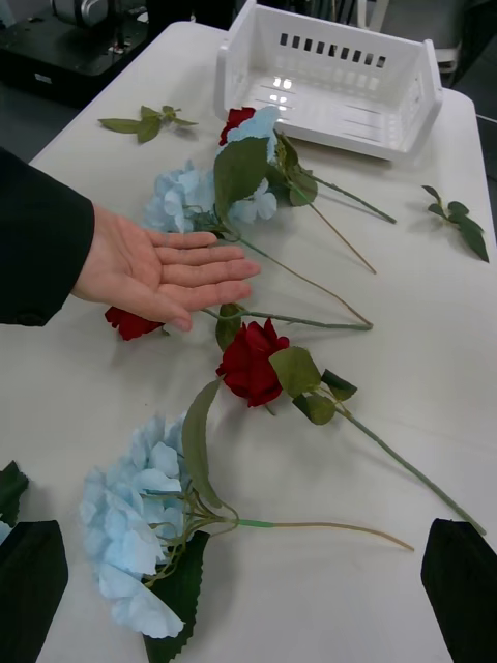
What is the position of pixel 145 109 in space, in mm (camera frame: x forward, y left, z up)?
(721, 180, 399)

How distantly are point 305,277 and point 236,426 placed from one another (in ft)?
0.766

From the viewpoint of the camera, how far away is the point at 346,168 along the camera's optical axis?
70.9 centimetres

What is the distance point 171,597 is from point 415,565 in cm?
22.4

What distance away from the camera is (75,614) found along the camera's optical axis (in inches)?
12.45

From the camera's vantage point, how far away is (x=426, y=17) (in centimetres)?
177.5

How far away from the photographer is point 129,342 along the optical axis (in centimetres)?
46.1

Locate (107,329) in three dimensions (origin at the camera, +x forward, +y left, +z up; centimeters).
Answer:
(46.5, 15.9, 0.2)

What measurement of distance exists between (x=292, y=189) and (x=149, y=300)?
380 millimetres

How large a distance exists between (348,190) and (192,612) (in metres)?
0.620

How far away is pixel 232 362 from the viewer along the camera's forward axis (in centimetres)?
40.1

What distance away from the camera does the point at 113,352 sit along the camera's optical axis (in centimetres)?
45.0

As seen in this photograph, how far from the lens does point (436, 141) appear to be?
805 mm

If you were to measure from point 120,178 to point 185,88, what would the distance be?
0.311 m

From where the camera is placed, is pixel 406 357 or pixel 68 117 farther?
pixel 68 117

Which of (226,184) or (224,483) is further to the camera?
(226,184)

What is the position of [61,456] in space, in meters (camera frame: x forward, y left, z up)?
(0.382, 0.174, -0.118)

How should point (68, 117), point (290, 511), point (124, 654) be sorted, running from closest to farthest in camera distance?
point (124, 654) → point (290, 511) → point (68, 117)

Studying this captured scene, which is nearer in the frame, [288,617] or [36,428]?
[288,617]

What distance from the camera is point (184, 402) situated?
0.427 metres

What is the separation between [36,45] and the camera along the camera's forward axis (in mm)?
2003

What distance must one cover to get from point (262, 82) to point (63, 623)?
0.922m

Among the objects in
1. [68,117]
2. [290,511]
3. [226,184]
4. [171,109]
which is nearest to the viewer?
[290,511]
